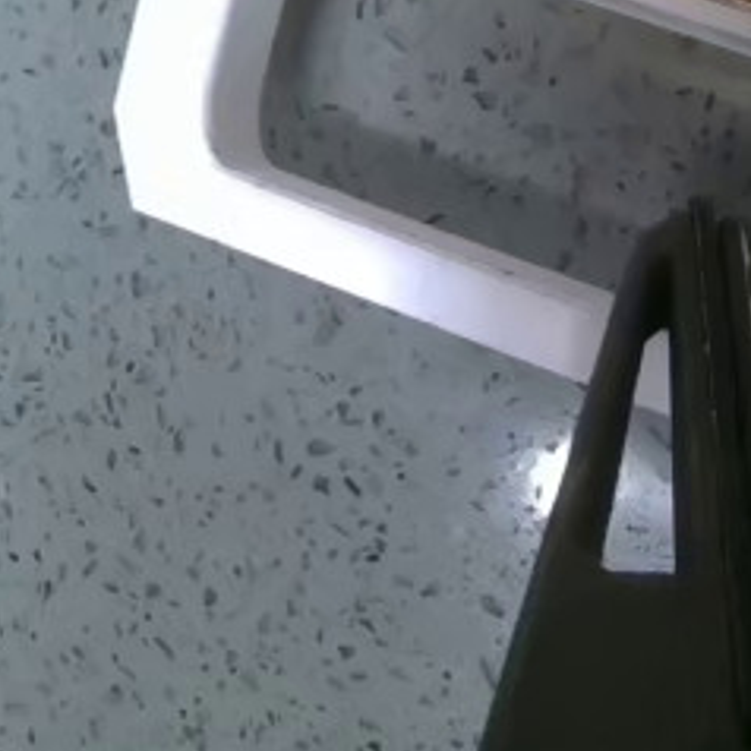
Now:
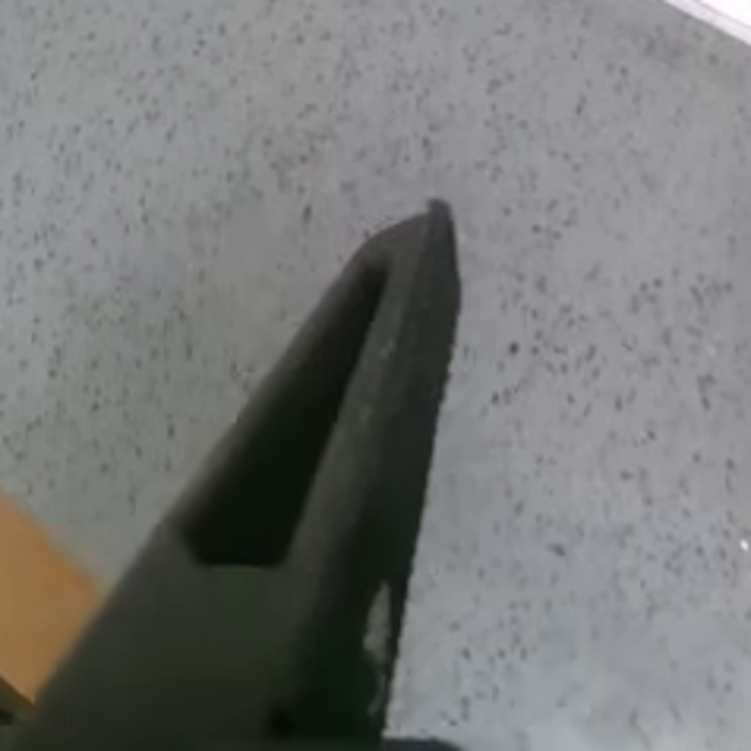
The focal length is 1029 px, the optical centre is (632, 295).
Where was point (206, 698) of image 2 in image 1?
on the gripper
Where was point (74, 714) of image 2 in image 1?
on the gripper
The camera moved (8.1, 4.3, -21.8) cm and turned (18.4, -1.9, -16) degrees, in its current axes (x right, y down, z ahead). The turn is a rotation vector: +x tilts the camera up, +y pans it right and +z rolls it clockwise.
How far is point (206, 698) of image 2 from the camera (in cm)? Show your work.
Same point in image 1: it moves with the camera, so can't triangulate
Depth by eye ≈ 7.3 cm
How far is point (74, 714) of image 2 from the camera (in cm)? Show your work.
Same point in image 1: it moves with the camera, so can't triangulate
Depth by eye ≈ 7.2 cm
